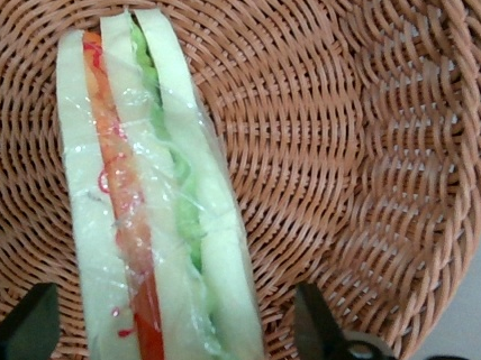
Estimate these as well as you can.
If this photo were rotated 180 degrees, which side would the reddish-brown wicker basket at (355, 98) be on, right or left? left
The reddish-brown wicker basket at (355, 98) lands on which side, left or right, if the image is flipped top-to-bottom? right
If arms enter from the left and right edges of the photo and the nearer arm always does the grasp, should the right arm take the sandwich at (151, 254)? no
In a left-right mirrored copy of this photo, which side shows the sandwich at (151, 254), left or right? right
